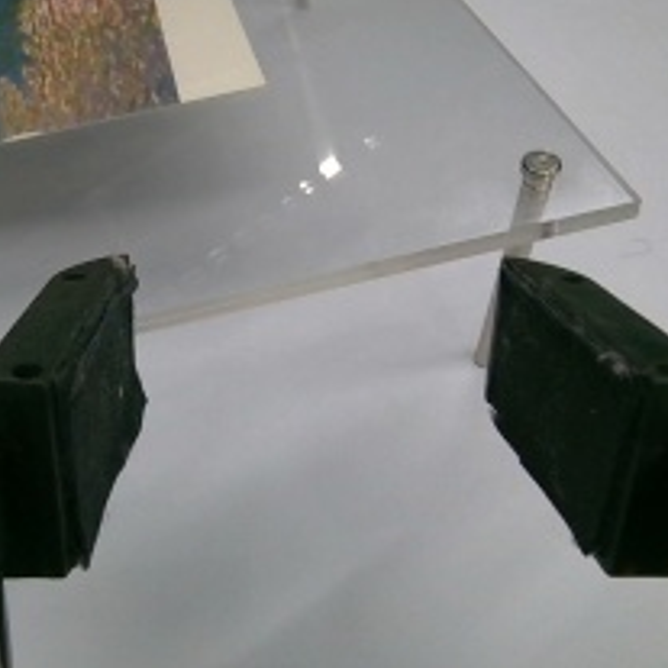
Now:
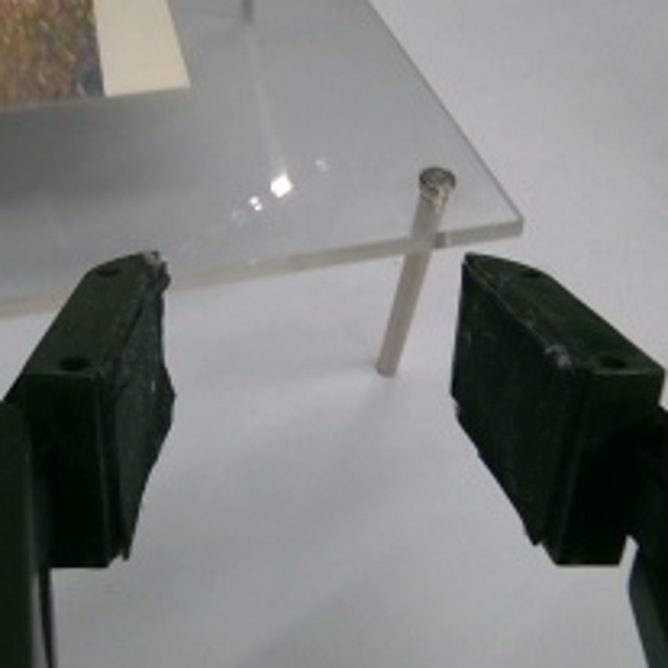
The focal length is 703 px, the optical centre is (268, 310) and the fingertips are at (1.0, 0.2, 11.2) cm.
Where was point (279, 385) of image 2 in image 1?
[372, 385]
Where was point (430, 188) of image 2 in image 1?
[534, 174]
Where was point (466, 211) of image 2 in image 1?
[571, 196]
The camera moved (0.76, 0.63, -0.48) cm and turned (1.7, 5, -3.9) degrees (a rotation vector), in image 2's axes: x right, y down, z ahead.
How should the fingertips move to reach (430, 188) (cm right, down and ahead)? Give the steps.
Match in image 1: (534, 174)
Lens distortion: small
Without the rotation = (534, 174) rotated by (-1.7, -5, 3.9) degrees = (472, 215)
Parallax in x = 472 - 430 = 42 px
Pixels from centre = 472 - 268 = 204 px
Depth = (focal length * move right - pixels from centre * move ahead) / parallax = (703 * 0.76 - 204 * (-0.48)) / 42 = (534.28 - (-97.92)) / 42 = 632.2 / 42 = 15.1 cm
Right of the camera = (x - centre x) * depth / focal length = (430 - 268) * 15.1 / 703 = 3.5 cm
Down from the camera = (y - centre y) * depth / focal length = (188 - 310) * 15.1 / 703 = -2.6 cm
From the fingertips = (right, down, depth) - fingertips = (3.5, -2.6, 15.1) - (1.0, 0.2, 11.2) = (2.5, -2.8, 3.9) cm
Between the fingers? no
